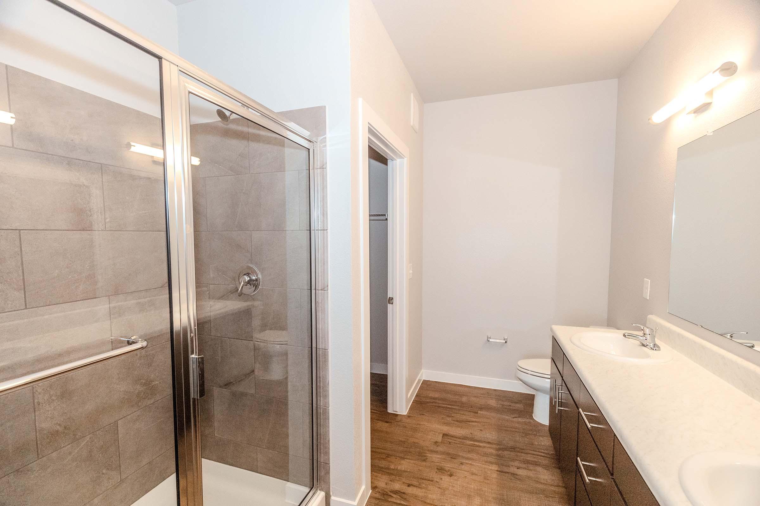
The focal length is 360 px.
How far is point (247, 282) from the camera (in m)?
1.374
